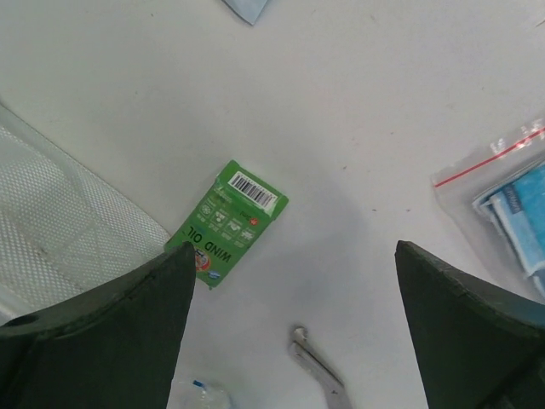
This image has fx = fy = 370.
Based on this photo, what's the distance between point (343, 73) and point (453, 62)?
A: 0.04 meters
B: 0.03 meters
A: 0.04 meters
Based on this photo, what's the distance between point (89, 232) and point (319, 249)?
A: 0.20 meters
B: 0.11 meters
C: 0.36 meters
D: 0.64 meters
B: 0.11 meters
Based on this photo, what's the distance between point (111, 118) and point (135, 361)?
A: 0.07 meters
B: 0.13 meters
C: 0.40 meters
D: 0.23 meters
B: 0.13 meters
camera to point (135, 361) distance pls
A: 0.05 meters
B: 0.10 meters
C: 0.20 meters
B: 0.10 meters
Give me the range from the camera to point (111, 118).
A: 0.37 meters
B: 0.75 meters
C: 0.19 meters
D: 1.52 meters
C: 0.19 meters
From the camera's viewpoint, is point (89, 232) closer in than point (343, 73)?
A: No
B: Yes
A: No
I want to know how far point (319, 249) is from the camera.
A: 0.10 meters
B: 0.19 meters
C: 0.38 meters
B: 0.19 meters
